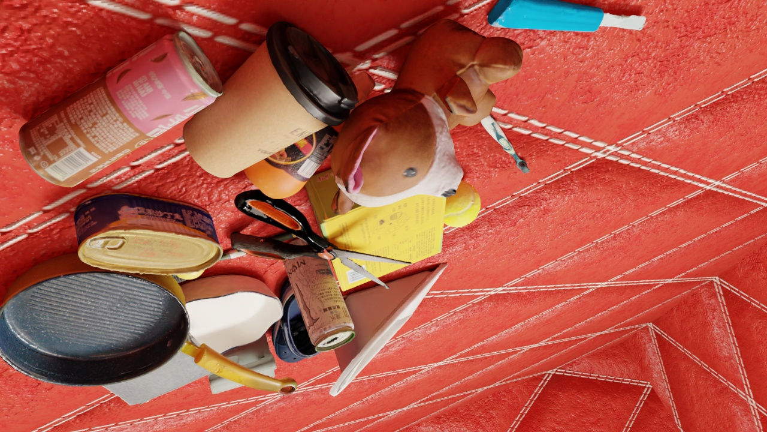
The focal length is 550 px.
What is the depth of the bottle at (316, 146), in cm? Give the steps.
Edge pixels: (254, 186), (374, 83)
Real size parallel to the image plane ≈ 15.1 cm
Apparent size = sqrt((374 - 254)^2 + (186 - 83)^2) = 158 px
Depth = focal length * real size / apparent size = 550 * 15.1 / 158 = 52.6 cm
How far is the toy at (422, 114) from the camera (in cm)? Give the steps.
Edge pixels: (448, 19), (344, 213)
Real size parallel to the image plane ≈ 19.8 cm
Apparent size = sqrt((448 - 344)^2 + (213 - 19)^2) = 220 px
Depth = focal length * real size / apparent size = 550 * 19.8 / 220 = 49.5 cm
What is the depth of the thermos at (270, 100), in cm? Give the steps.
Edge pixels: (326, 48), (215, 176)
Real size parallel to the image plane ≈ 14.2 cm
Apparent size = sqrt((326 - 215)^2 + (176 - 48)^2) = 169 px
Depth = focal length * real size / apparent size = 550 * 14.2 / 169 = 46.2 cm
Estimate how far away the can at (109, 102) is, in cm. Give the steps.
Edge pixels: (30, 166), (207, 56)
Real size parallel to the image plane ≈ 15.9 cm
Apparent size = sqrt((207 - 30)^2 + (166 - 56)^2) = 208 px
Depth = focal length * real size / apparent size = 550 * 15.9 / 208 = 42.0 cm
